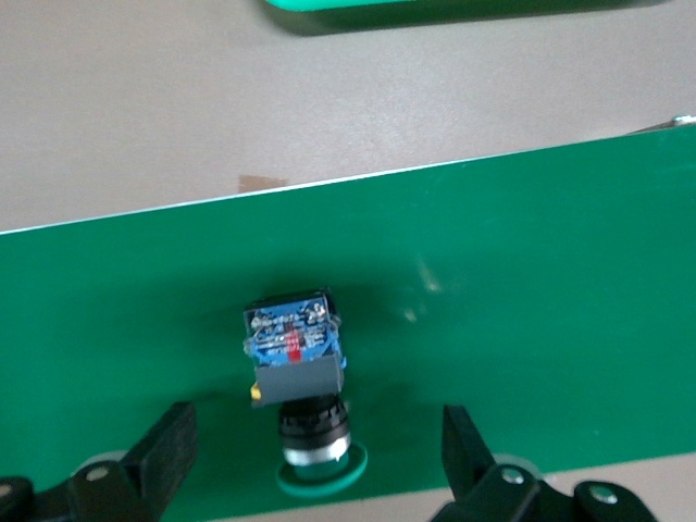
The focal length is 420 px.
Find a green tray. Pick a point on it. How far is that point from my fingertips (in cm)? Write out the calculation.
Where the fingertips would meet: at (323, 416), depth ≈ 16.4 cm
Green tray: at (518, 287), depth ≈ 18.4 cm
Ahead = object depth - fingertip depth = 18.4 - 16.4 = 2.0 cm
Right of the fingertips ≈ 8.4 cm
Down from the fingertips ≈ -4.9 cm
Straight-line distance = √(ahead² + right² + down²) = √(2.0² + 8.4² + (-4.9)²) = 9.9 cm
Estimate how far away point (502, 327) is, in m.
0.19
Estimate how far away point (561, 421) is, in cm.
19.1
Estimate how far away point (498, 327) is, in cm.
18.6
